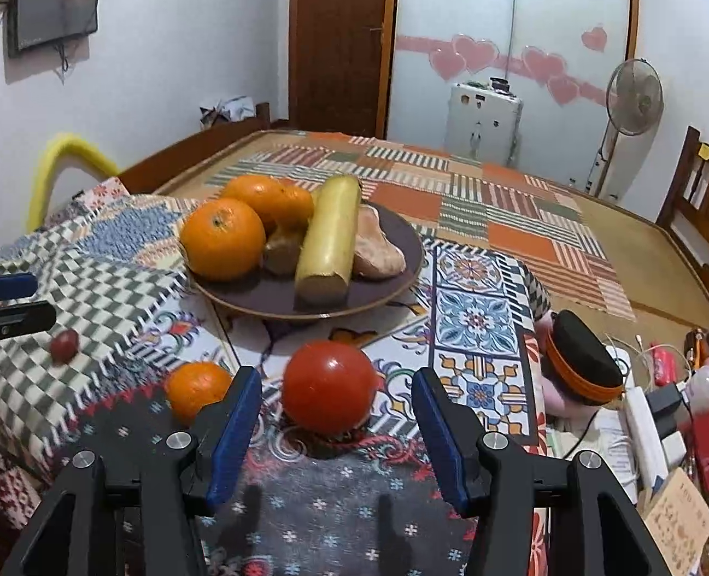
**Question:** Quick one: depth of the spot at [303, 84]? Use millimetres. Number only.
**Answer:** 2467

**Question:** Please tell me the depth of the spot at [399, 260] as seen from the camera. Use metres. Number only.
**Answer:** 0.26

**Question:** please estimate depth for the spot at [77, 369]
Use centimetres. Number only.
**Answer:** 17

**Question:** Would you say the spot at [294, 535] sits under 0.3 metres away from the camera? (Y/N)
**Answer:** Y

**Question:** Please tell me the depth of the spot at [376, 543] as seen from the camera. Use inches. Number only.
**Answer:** 5

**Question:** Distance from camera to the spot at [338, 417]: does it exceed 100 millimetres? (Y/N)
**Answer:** Y

